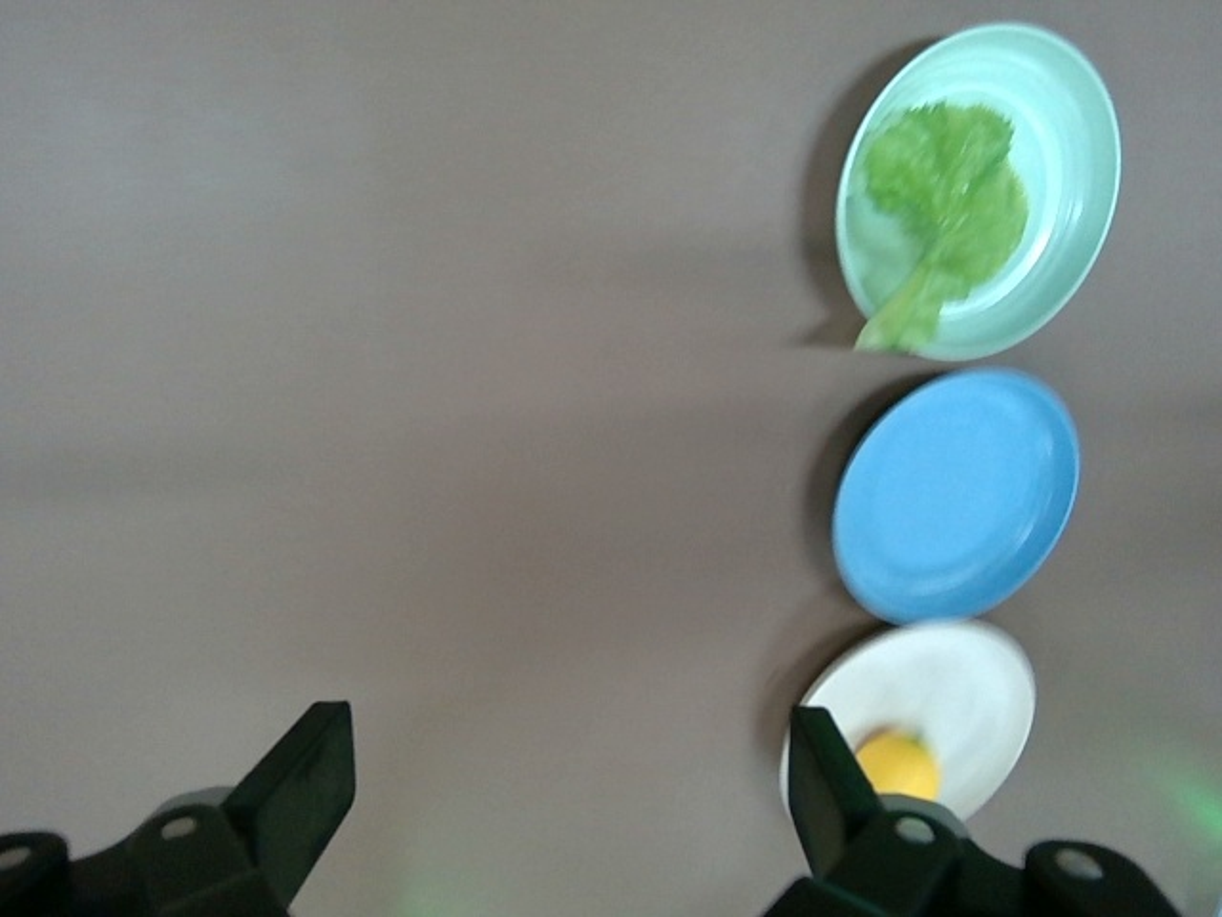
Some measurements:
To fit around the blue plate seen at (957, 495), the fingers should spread 20.6 centimetres.
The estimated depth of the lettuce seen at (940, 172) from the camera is 46.0 centimetres.
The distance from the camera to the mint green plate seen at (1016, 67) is 44.8 centimetres.
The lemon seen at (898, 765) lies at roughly 59.3 centimetres from the camera.
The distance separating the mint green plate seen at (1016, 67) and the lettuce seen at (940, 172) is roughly 7.4 centimetres.
